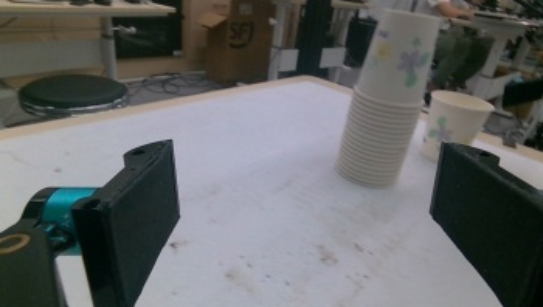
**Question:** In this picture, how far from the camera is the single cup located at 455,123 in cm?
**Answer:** 40.1 cm

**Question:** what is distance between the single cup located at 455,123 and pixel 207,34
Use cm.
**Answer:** 254.9 cm

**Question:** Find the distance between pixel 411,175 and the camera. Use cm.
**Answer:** 39.7 cm

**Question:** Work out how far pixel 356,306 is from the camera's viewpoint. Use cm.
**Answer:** 22.2 cm

